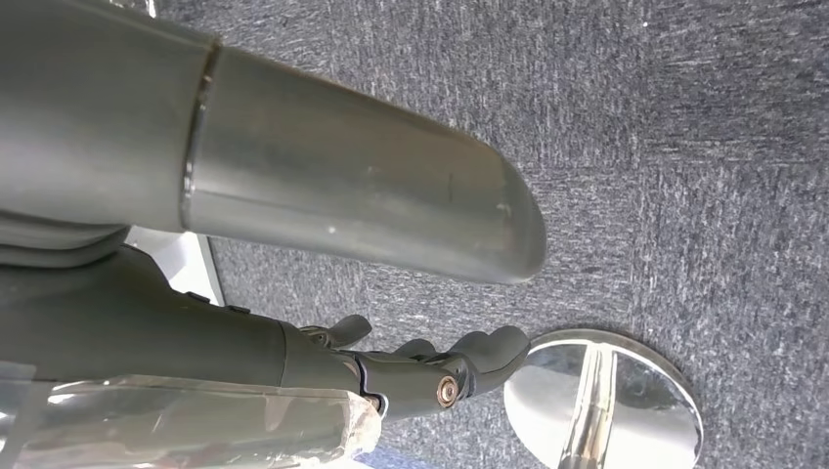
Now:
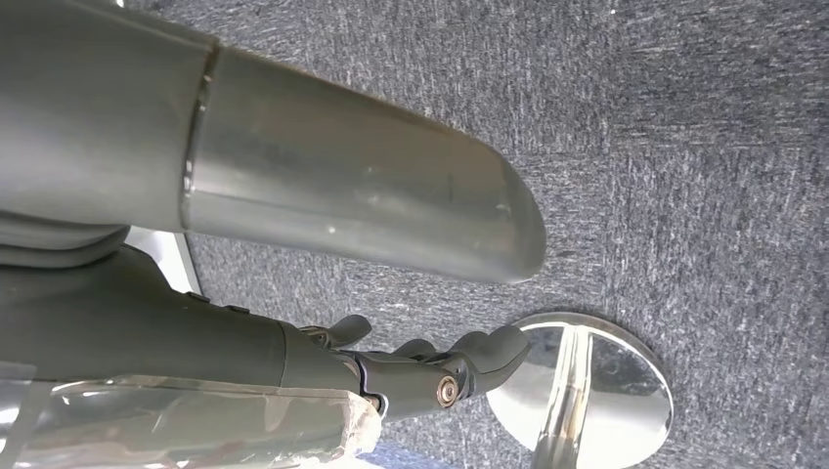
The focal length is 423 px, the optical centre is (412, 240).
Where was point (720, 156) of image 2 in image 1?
[758, 174]
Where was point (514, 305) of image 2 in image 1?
[536, 320]
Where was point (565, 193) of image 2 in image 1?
[592, 209]
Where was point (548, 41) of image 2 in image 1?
[577, 54]
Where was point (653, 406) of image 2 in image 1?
[682, 428]
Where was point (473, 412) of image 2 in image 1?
[492, 427]
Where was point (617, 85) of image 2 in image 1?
[648, 99]
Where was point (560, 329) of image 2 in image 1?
[583, 347]
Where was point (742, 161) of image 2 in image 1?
[782, 179]
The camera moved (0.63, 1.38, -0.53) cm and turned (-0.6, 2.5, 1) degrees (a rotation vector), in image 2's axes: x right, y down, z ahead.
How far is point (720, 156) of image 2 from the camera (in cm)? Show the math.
Same point in image 1: (758, 174)
Lens distortion: small
Corrected for the turn = (758, 174) rotated by (0.6, -2.5, -1) degrees = (728, 166)
Disparity in y = 166 − 156 = 10 px
Pixels from centre = 166 − 240 = -74 px
Depth = (focal length × move down − pixels from centre × move ahead) / disparity = (423 × 1.38 − (-74) × (-0.53)) / 10 = (583.74 − 39.22) / 10 = 544.52 / 10 = 54.5 cm
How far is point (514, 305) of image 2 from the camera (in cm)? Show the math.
Same point in image 1: (536, 320)
Lens distortion: small
Corrected for the turn = (536, 320) rotated by (0.6, -2.5, -1) degrees = (517, 313)
Disparity in y = 313 − 305 = 8 px, too small to triangulate
Estimated depth ≈ 77.0 cm
